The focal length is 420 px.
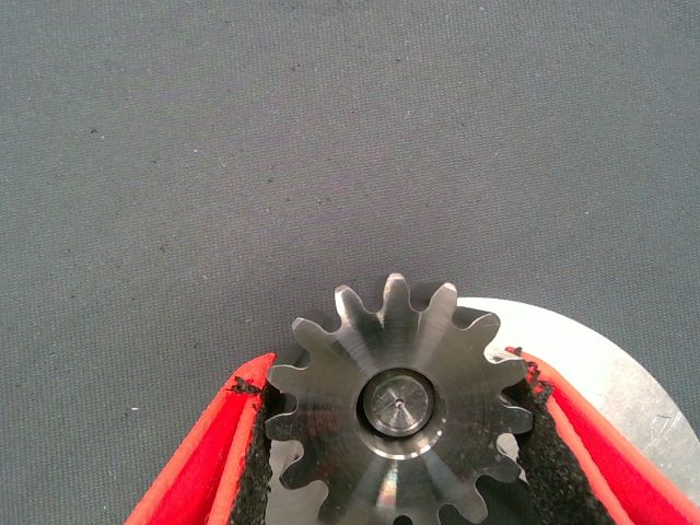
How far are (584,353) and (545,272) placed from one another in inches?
0.97

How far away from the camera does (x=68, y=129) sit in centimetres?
11.6

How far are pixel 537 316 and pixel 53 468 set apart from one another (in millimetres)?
138

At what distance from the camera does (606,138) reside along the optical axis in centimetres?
12.6

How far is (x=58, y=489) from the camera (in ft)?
0.37

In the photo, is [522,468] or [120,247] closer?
[522,468]

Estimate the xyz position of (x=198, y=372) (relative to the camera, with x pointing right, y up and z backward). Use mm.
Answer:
(-44, -32, -116)

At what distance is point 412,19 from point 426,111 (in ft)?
0.09

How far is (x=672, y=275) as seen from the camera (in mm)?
125

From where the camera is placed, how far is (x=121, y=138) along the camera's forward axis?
0.12 metres

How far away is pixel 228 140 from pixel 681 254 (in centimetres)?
13.8

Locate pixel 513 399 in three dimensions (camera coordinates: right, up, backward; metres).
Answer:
(0.030, -0.027, -0.080)

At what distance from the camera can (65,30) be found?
117 millimetres

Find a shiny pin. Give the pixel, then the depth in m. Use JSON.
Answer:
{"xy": [401, 403], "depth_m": 0.076}

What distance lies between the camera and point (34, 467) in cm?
11.3

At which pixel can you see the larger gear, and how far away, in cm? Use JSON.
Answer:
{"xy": [328, 406], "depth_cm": 7.5}

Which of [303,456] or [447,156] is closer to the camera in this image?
[303,456]

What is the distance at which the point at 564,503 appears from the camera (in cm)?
6.8
